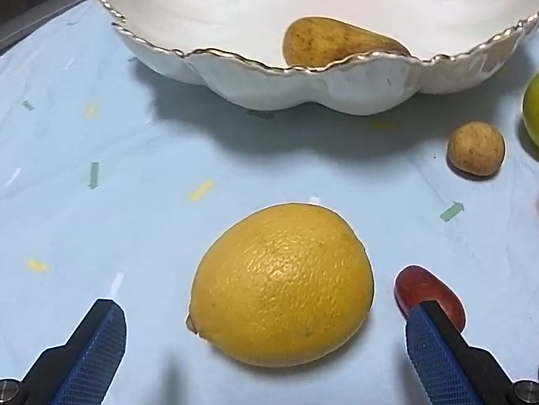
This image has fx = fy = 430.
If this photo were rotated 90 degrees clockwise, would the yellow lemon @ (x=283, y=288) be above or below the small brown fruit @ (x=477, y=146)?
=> Above.
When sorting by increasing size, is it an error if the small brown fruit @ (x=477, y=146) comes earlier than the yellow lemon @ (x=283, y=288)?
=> No.
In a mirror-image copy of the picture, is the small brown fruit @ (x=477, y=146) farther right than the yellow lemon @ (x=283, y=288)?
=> No.
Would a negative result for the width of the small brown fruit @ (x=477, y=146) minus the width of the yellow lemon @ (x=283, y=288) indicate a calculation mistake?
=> No.
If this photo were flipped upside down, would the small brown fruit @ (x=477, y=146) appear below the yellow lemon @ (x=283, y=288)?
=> Yes.
